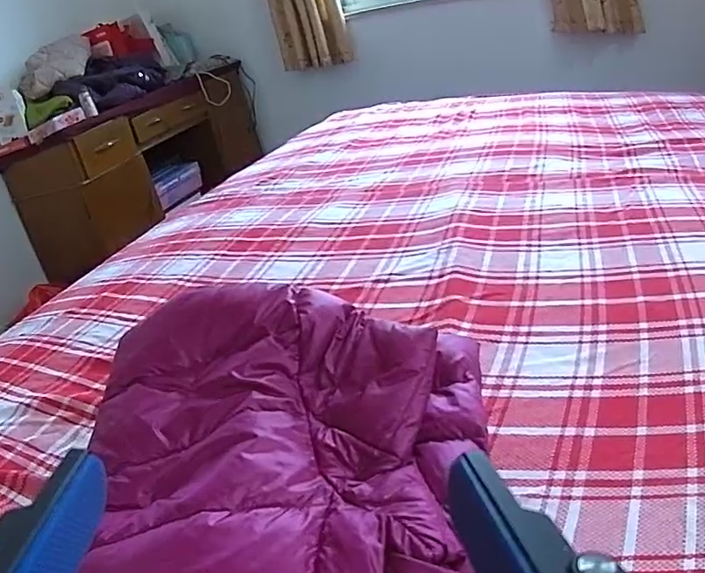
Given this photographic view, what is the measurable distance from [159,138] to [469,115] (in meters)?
1.42

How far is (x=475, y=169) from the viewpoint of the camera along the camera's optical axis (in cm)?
85.5

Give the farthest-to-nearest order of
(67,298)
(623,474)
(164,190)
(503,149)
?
(164,190)
(503,149)
(67,298)
(623,474)

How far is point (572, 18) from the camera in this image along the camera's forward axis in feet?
5.91

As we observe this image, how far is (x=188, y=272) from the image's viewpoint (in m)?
0.71

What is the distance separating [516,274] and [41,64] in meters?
2.22

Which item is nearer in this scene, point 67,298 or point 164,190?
point 67,298

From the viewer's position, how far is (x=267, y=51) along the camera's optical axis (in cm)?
247.0

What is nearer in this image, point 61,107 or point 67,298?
point 67,298

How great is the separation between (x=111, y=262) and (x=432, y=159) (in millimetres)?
592

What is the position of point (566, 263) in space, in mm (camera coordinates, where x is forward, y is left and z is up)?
(541, -230, 26)

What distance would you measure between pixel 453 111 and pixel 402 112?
152mm

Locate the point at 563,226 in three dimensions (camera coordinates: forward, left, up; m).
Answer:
(0.620, -0.260, 0.075)

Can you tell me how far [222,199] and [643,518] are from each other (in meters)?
0.90

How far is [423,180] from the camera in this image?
2.792 ft

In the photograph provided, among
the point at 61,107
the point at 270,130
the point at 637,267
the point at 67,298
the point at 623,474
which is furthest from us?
the point at 270,130

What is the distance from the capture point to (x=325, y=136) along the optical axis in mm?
1314

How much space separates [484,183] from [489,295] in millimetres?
324

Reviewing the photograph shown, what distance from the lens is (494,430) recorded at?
0.36 metres

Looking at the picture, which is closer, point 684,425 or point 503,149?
point 684,425

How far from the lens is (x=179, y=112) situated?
220.4 centimetres

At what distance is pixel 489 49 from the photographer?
2089 mm

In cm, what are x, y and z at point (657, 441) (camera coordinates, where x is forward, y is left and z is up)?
(31.1, -21.1, -9.9)
